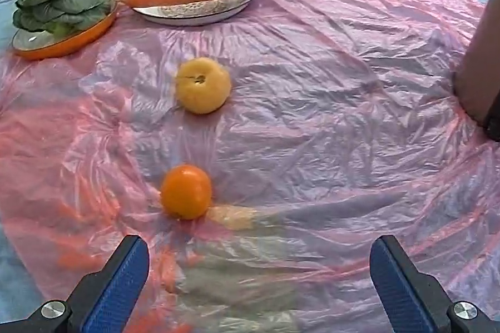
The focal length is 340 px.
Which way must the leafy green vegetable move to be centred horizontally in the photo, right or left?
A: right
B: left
A: right
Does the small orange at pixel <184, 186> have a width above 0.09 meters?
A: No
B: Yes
A: No
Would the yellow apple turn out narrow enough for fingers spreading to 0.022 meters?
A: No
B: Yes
A: No
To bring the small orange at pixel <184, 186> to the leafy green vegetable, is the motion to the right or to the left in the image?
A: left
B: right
A: left
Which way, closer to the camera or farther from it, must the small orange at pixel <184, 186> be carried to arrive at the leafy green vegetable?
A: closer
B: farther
B: farther
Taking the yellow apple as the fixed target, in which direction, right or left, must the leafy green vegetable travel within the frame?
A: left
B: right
B: right
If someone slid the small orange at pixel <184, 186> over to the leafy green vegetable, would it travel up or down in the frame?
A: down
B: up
B: up
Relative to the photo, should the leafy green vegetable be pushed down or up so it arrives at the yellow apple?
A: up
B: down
B: down
